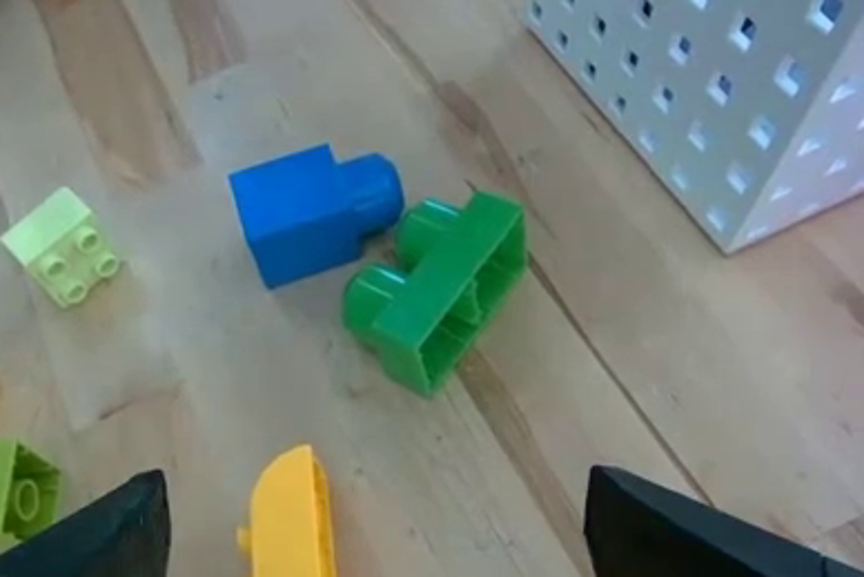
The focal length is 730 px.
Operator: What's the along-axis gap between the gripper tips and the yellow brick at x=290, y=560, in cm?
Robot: 7.5 centimeters
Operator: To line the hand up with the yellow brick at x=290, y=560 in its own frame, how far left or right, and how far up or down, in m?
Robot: 0.021 meters to the left, then 0.059 meters down
